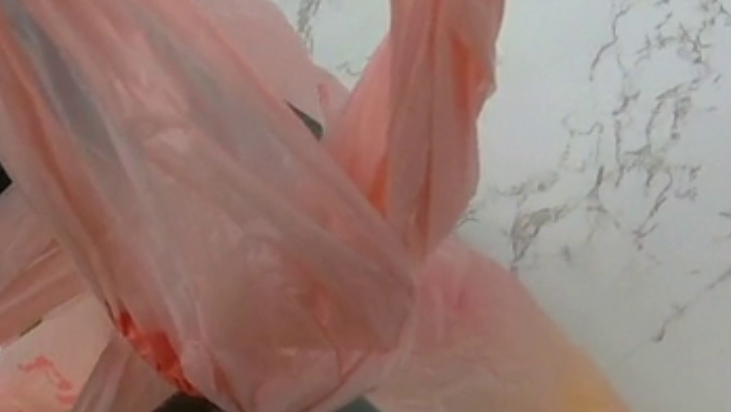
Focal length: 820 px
What's the spacing between the jaw tips and the bag @ x=257, y=265?
Options: 105 mm | 67 mm
67 mm
